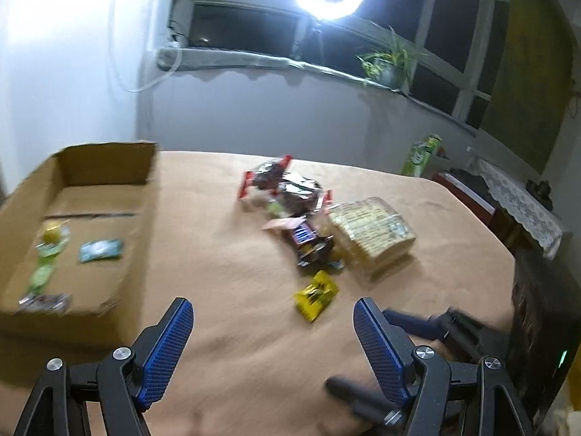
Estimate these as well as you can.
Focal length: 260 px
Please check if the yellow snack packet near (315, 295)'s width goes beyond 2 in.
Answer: No.
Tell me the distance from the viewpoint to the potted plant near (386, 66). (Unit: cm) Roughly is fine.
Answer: 74 cm.
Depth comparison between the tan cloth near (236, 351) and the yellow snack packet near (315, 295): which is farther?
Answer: The yellow snack packet.
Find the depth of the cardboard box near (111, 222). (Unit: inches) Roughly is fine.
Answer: 10 in.
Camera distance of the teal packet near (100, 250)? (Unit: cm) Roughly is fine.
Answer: 22 cm.
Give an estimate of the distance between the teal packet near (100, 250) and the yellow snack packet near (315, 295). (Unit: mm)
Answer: 217 mm.
